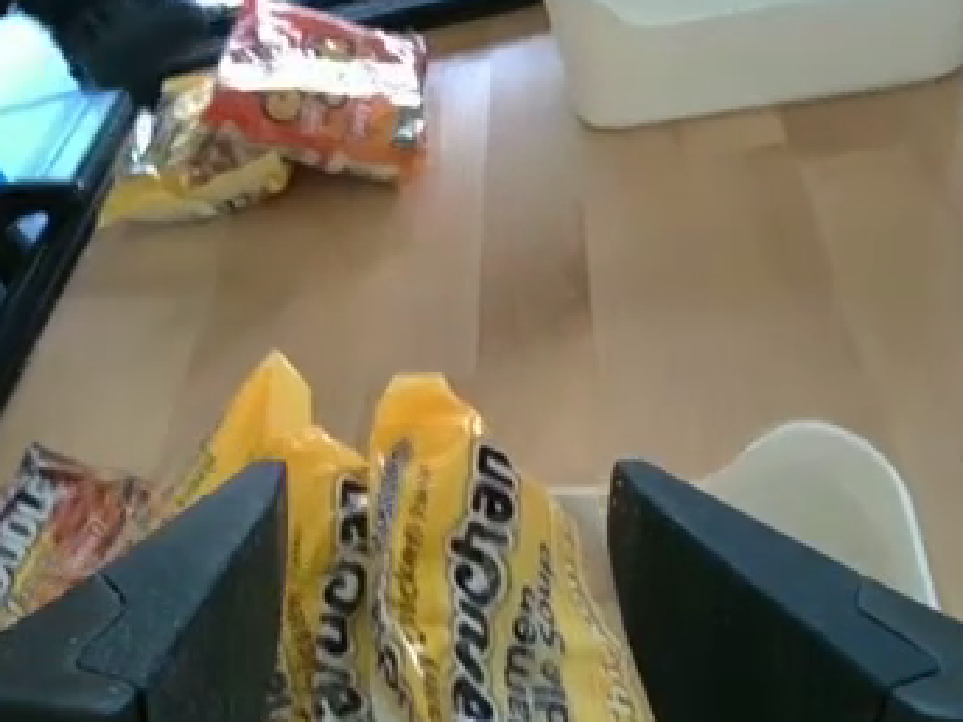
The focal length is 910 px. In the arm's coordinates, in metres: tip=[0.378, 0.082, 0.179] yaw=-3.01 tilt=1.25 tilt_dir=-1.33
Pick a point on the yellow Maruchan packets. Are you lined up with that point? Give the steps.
Yellow Maruchan packets: at (421, 636)
Where the gripper would land if lowered vertically: below the picture
Gap right in the picture ≈ -0.021 m
Gap up in the picture ≈ 0.026 m
Picture right, in the arm's axes = (cos(yaw), sin(yaw)) = (cos(-3.01), sin(-3.01)) = (-0.991, -0.131)
Picture up, in the arm's axes = (-sin(yaw), cos(yaw)) = (0.131, -0.991)
Move = gap right × picture right + gap up × picture up = -0.021 × (-0.991, -0.131) + 0.026 × (0.131, -0.991) = (0.024, -0.023) m
Goal = tip + move = (0.378, 0.082) + (0.024, -0.023) = (0.402, 0.059) m
Length of the move = √(0.024² + (-0.023)²) = 0.033 m
Lined up (within 0.02 m)? 0.033 ≥ 0.02, so no
